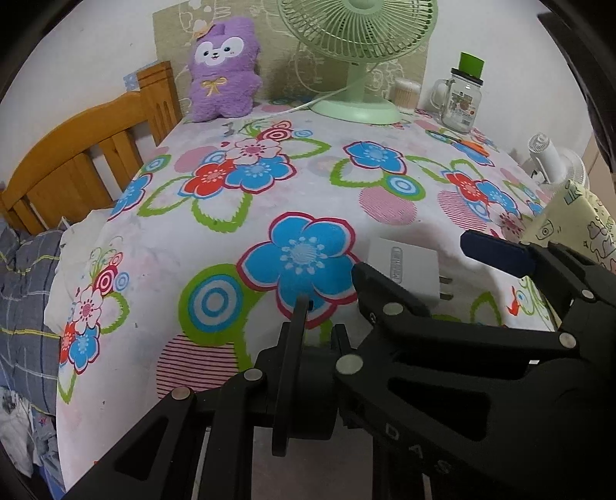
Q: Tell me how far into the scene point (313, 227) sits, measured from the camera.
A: 179 mm.
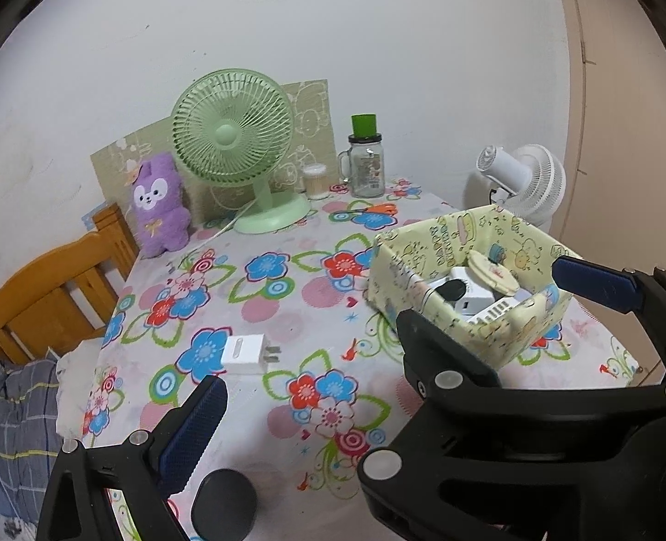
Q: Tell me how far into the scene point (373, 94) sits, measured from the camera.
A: 618 mm.
